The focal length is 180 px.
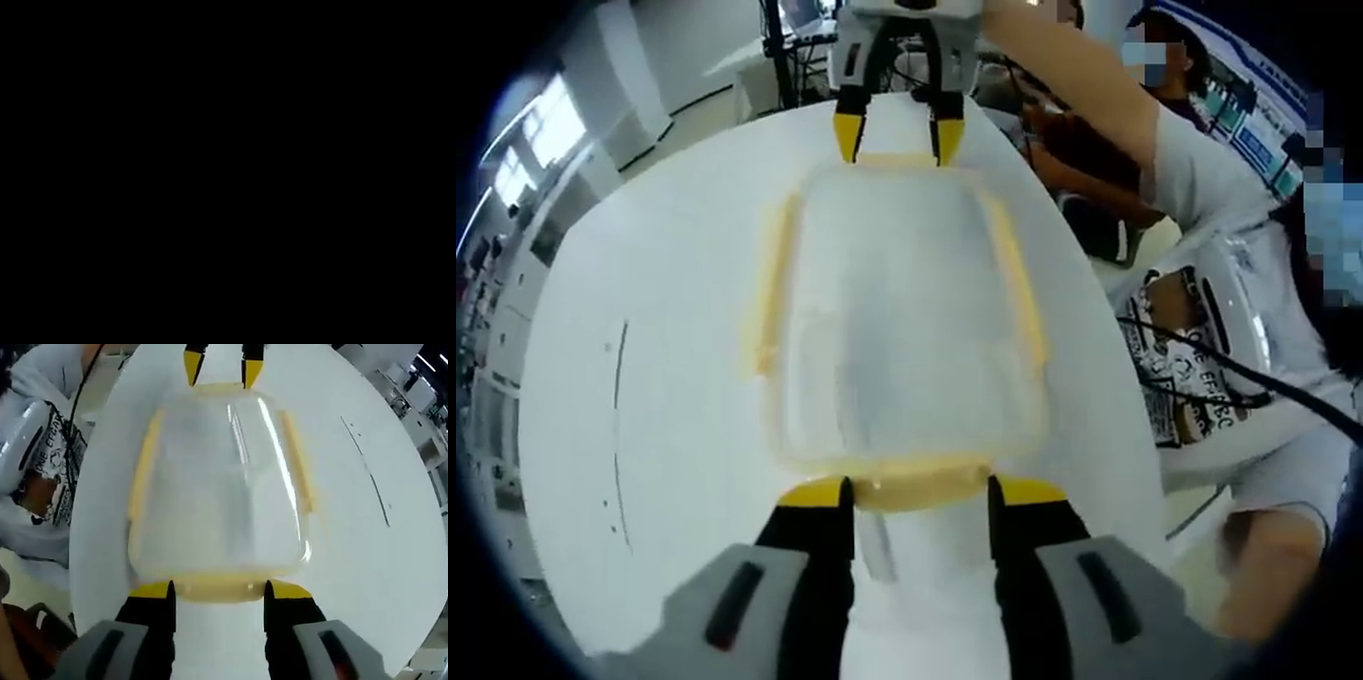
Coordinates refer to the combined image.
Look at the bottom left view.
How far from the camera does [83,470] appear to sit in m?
0.224

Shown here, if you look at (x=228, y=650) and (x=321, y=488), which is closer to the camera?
(x=228, y=650)

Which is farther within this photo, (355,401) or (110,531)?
(355,401)

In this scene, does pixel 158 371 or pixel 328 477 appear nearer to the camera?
pixel 328 477

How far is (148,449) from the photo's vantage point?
25.0cm

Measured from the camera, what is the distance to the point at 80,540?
193 millimetres

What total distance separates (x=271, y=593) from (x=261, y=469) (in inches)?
8.12

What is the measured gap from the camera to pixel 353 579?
0.744 feet

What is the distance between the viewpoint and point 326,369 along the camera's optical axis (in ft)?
1.610

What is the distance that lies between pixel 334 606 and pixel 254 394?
1.375 ft

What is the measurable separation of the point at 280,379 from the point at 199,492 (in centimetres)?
39.5

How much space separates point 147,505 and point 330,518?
270 millimetres

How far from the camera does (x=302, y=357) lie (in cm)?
48.9

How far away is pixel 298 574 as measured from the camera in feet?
0.722

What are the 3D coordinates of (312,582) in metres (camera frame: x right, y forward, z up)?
(0.121, 0.219, -0.098)

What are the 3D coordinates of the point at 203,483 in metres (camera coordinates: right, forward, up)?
(-0.027, 0.243, 0.037)

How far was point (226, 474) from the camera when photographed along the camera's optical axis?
25.3 cm

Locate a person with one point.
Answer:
[20, 490]

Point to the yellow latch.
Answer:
[219, 587]
